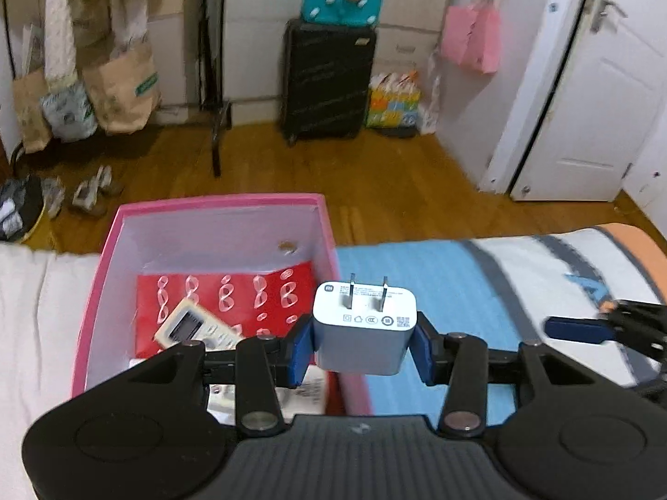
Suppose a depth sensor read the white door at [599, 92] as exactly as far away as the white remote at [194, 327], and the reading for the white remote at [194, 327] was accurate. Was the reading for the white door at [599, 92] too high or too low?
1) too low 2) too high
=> 1
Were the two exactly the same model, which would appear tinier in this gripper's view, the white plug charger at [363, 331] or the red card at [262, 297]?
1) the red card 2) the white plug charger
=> 1
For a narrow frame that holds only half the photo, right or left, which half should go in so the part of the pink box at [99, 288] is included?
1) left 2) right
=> 1
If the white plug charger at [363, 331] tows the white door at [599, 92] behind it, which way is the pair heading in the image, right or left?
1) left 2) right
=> 1
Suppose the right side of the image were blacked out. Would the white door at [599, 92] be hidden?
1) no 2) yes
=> 2
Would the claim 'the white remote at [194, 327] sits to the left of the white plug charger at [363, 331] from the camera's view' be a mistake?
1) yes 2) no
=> 2
